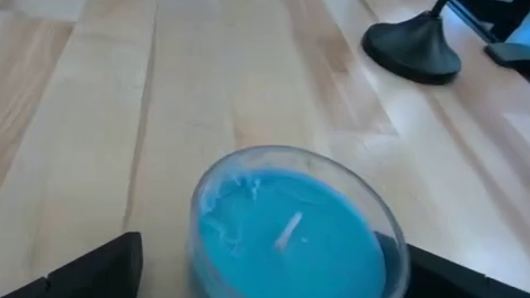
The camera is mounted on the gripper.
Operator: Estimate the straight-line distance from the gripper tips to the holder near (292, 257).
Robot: Approx. 2.8cm
